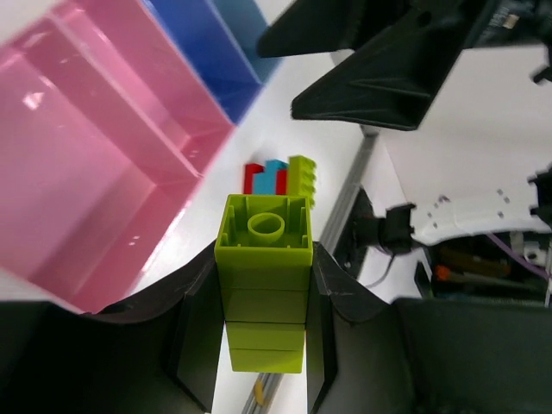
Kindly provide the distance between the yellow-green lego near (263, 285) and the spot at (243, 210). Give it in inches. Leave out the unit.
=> 1.2
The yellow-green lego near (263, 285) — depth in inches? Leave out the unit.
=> 4.8
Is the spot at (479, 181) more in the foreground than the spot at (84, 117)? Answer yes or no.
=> No.
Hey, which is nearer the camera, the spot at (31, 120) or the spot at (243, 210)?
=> spot at (243, 210)
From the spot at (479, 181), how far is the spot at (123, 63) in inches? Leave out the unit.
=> 32.7
